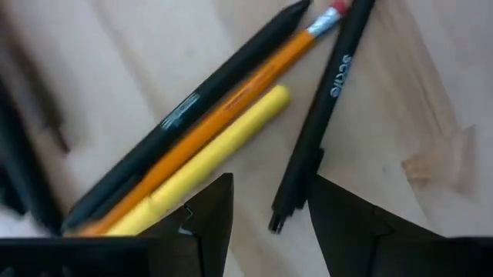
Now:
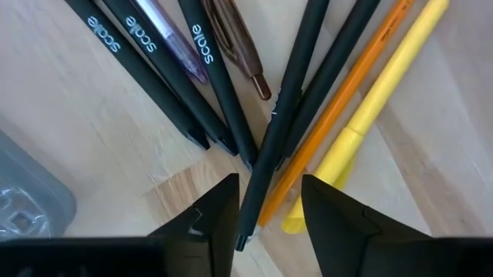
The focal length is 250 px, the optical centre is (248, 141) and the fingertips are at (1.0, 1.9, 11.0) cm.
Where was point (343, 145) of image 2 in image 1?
[141, 210]
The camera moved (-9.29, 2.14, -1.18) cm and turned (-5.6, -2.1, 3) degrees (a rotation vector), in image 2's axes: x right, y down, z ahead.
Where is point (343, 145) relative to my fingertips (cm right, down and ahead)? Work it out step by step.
Same point in image 1: (141, 210)
Lens distortion: small
With the camera's turn undone = (141, 210) rotated by (5.6, 2.1, -3) degrees = (157, 189)
Shift in x = 157 - 343 = -186 px
Pixels from centre = 157 - 248 = -91 px
Depth = (focal length × move right - pixels from centre × move ahead) / shift = (250 × (-9.29) - (-91) × (-1.18)) / (-186) = (-2322.5 - 107.38) / (-186) = -2429.88 / (-186) = 13.1 cm
Right of the camera = (x - centre x) × depth / focal length = (343 - 248) × 13.1 / 250 = 5.0 cm
Down from the camera = (y - centre y) × depth / focal length = (145 - 141) × 13.1 / 250 = 0.2 cm
From the fingertips = (right, down, depth) - fingertips = (5.0, 0.2, 13.1) - (1.0, 1.9, 11.0) = (4.0, -1.7, 2.1) cm
Between the fingers? no
